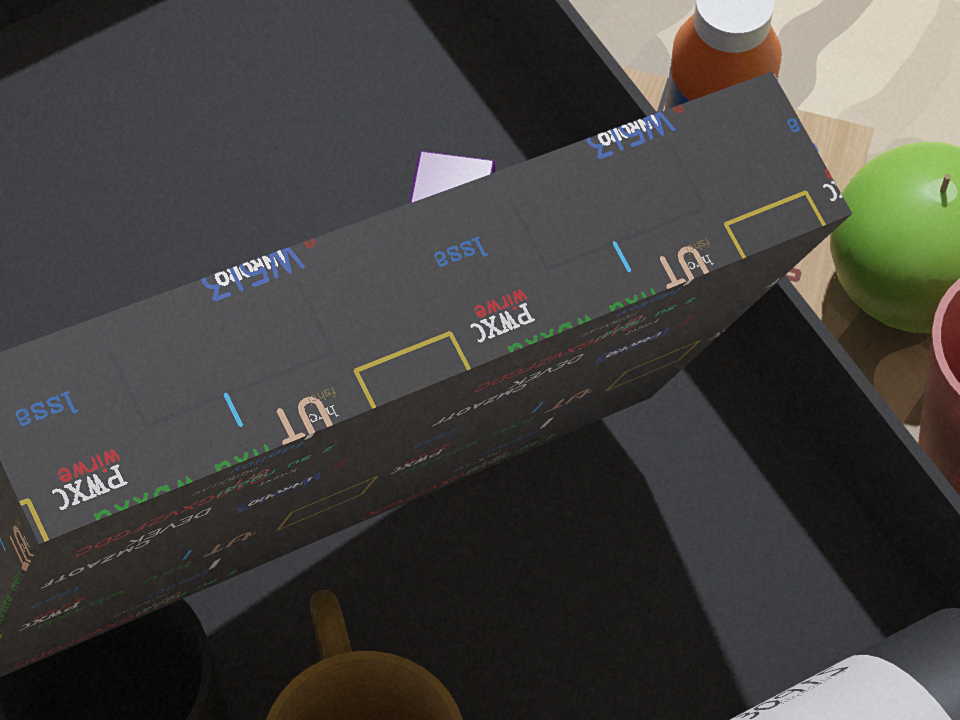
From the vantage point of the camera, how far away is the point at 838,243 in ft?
2.973

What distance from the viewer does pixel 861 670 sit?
0.767 metres

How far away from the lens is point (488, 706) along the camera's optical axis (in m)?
0.859

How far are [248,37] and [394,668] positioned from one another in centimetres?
33.5

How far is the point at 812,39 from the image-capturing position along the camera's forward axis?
1005 millimetres

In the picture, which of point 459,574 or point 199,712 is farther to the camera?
point 459,574

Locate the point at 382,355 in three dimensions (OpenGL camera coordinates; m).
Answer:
(-0.028, 0.001, -0.662)

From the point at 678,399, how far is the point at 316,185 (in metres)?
0.180

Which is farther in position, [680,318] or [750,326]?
[750,326]

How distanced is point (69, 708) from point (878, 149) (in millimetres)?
411

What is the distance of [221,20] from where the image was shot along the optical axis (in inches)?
39.64

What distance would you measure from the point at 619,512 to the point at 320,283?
0.872ft

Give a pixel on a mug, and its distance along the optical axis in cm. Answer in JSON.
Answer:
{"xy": [359, 680], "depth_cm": 80.3}

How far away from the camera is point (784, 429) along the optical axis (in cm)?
91.3

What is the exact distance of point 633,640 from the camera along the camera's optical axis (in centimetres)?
87.2

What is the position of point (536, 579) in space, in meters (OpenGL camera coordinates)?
(0.022, -0.085, -0.883)

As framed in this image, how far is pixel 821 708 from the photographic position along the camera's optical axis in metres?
0.750

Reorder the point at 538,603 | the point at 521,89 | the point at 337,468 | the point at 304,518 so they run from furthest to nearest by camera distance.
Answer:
the point at 521,89
the point at 538,603
the point at 304,518
the point at 337,468
